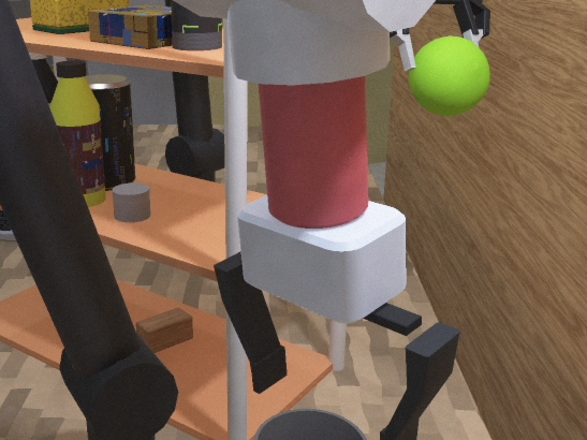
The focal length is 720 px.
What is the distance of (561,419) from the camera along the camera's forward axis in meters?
0.809

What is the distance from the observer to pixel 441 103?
72.1cm

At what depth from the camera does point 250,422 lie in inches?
28.07

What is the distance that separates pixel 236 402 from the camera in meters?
0.644

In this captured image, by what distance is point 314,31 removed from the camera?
1.012ft

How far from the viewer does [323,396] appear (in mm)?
773

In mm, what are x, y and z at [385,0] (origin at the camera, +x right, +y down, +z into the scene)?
(37, -89, 296)

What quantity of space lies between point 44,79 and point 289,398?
0.445m

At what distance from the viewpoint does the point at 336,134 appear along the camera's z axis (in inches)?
13.43

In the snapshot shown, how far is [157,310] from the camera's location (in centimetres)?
91.3

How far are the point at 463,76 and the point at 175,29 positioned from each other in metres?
0.279

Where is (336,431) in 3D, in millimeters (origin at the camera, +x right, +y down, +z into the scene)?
(35, 176, 609)
